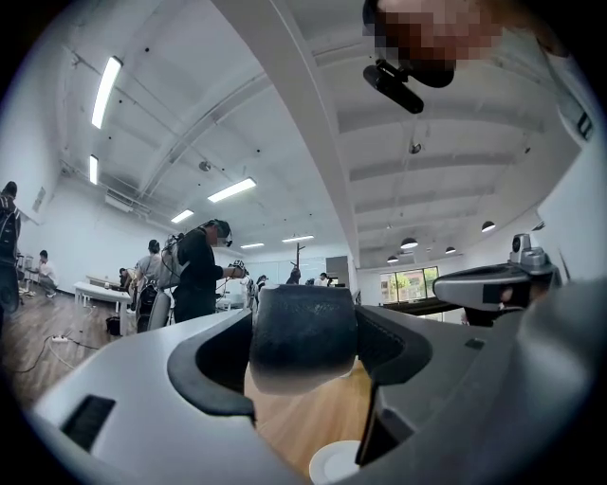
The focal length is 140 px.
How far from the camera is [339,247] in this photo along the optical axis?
19.231 feet

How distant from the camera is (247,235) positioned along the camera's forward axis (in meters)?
6.76

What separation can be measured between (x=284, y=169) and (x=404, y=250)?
693.9cm

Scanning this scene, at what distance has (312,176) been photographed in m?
3.32

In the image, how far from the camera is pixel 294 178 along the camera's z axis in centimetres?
337.8

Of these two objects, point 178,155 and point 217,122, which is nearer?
point 217,122

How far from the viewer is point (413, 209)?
14.249 ft

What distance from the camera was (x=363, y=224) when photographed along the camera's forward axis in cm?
551.6

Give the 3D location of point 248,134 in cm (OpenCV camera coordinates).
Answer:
(-95.9, -194.5, 215.6)

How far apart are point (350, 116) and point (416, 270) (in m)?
7.57

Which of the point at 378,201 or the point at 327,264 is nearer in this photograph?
the point at 378,201

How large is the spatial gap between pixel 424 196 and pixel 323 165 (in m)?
4.62

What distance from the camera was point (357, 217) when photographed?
5.04 meters

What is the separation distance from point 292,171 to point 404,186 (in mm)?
3152

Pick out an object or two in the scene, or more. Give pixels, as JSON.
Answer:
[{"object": "plate", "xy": [335, 465]}, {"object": "cylinder", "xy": [304, 332]}]

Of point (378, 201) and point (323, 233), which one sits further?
point (323, 233)

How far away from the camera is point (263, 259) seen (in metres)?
6.92

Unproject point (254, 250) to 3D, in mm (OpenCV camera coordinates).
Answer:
(-2464, 507, 7250)
